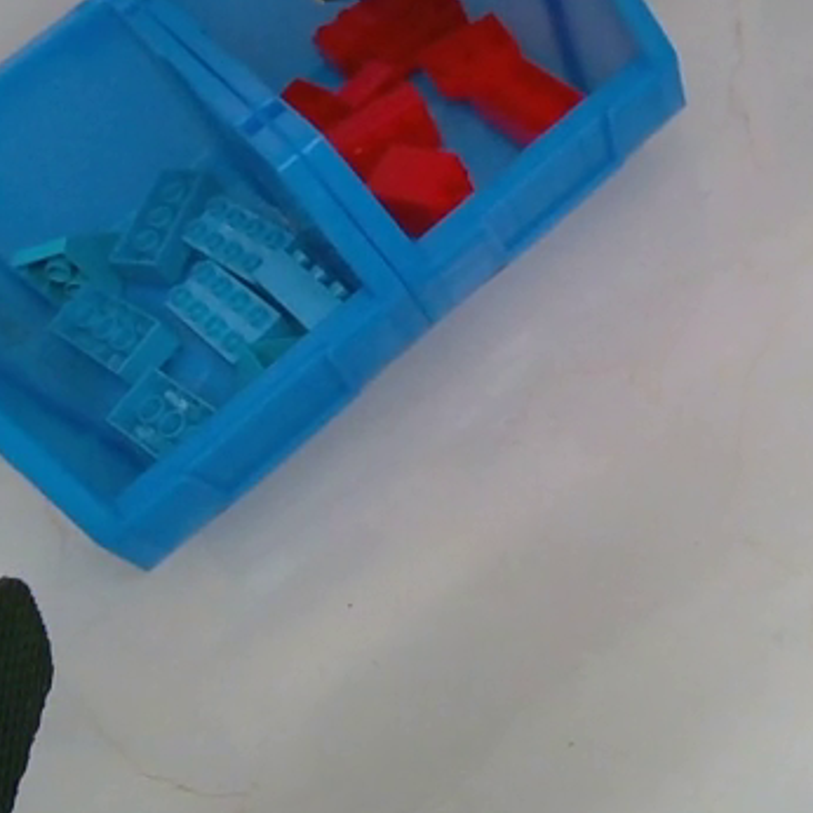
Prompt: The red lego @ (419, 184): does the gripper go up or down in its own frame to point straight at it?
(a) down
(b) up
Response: a

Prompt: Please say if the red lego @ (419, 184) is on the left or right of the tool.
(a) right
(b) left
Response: b

